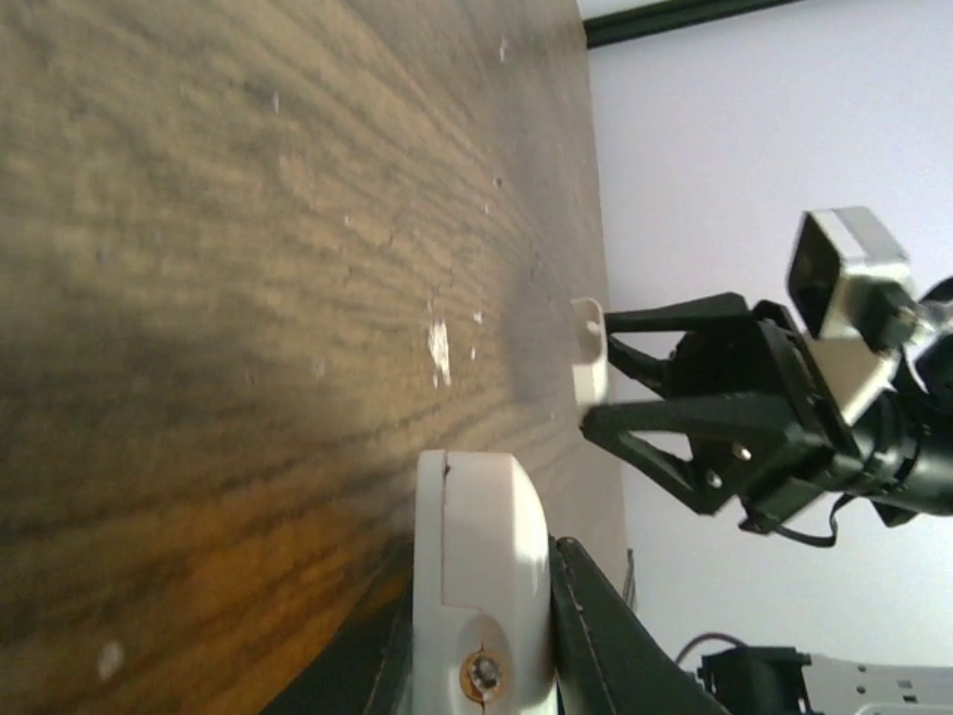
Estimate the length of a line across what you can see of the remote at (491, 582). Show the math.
True span ≈ 1.8 cm
Edges: (414, 582), (550, 582)
Apparent span = 550 - 414 = 136 px
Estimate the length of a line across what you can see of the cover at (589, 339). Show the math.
True span ≈ 4.6 cm
Edges: (588, 298), (591, 404)
Apparent span = √((591 - 588)² + (404 - 298)²) = 106 px
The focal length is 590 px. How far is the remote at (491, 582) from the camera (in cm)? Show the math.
Depth = focal length × true span / apparent span = 590 × 1.8 / 136 = 7.8 cm
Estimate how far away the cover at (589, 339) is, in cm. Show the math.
Depth = focal length × true span / apparent span = 590 × 4.6 / 106 = 25.6 cm
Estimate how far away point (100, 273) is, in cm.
7.1
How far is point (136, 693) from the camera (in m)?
0.071
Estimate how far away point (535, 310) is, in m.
0.322
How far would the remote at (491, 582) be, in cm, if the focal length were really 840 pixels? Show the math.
Depth = focal length × true span / apparent span = 840 × 1.8 / 136 = 11.1 cm
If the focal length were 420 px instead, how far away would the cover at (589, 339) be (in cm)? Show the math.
Depth = focal length × true span / apparent span = 420 × 4.6 / 106 = 18.2 cm
